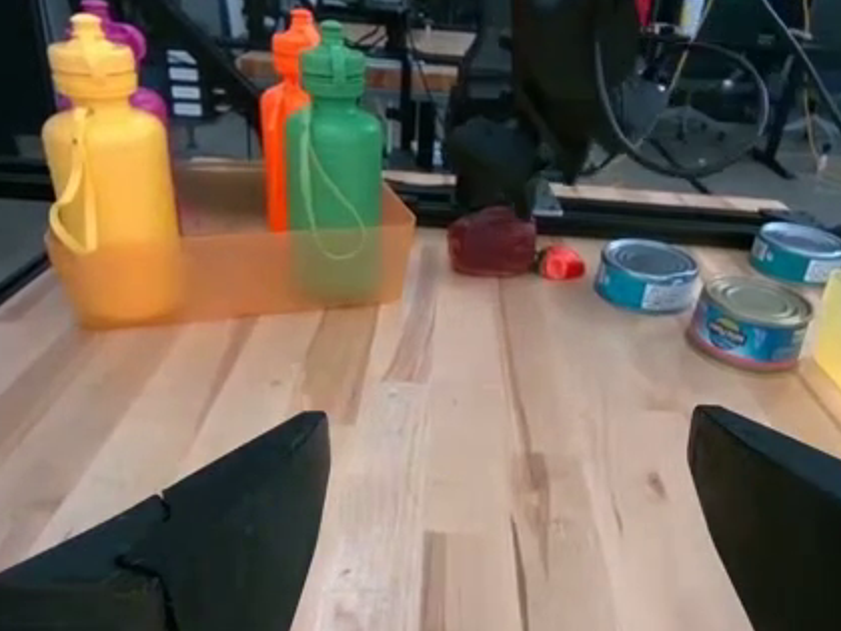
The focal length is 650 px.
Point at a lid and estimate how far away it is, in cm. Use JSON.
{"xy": [335, 65], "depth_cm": 45.2}
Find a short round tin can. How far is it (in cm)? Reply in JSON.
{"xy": [647, 277], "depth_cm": 53.3}
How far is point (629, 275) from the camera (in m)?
0.54
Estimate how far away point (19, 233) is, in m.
2.68
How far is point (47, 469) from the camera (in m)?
0.33
